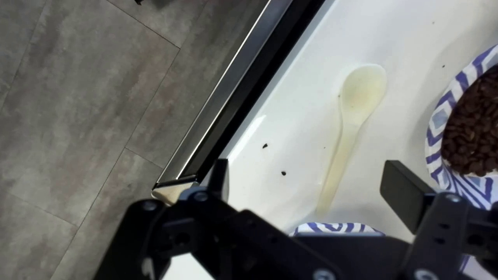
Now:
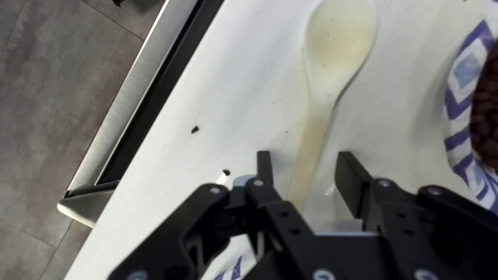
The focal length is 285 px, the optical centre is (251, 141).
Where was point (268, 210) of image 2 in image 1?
on the gripper
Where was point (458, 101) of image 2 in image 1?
[434, 136]
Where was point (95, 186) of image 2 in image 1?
[177, 179]
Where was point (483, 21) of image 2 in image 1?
[449, 91]
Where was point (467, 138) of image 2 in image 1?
[439, 156]
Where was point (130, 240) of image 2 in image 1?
hidden
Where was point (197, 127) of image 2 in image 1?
[266, 144]
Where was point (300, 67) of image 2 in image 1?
[337, 107]
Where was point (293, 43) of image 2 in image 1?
[332, 92]
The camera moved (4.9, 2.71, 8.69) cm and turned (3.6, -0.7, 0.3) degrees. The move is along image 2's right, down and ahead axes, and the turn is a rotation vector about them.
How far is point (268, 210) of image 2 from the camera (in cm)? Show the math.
Match in image 1: it moves with the camera, so can't triangulate
Depth: about 9.9 cm
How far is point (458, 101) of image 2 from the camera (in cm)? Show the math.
Match in image 1: (434, 136)
Lens distortion: small
With the camera's turn undone = (434, 136) rotated by (-3.6, 0.7, -0.3) degrees = (439, 153)
Shift in y = 153 - 101 = 52 px
Pixels from centre = 153 - 141 = 12 px
Depth = (focal length * move down - pixels from centre * move ahead) / shift = (285 * 2.71 - 12 * 8.69) / 52 = (772.35 - 104.28) / 52 = 668.07 / 52 = 12.8 cm
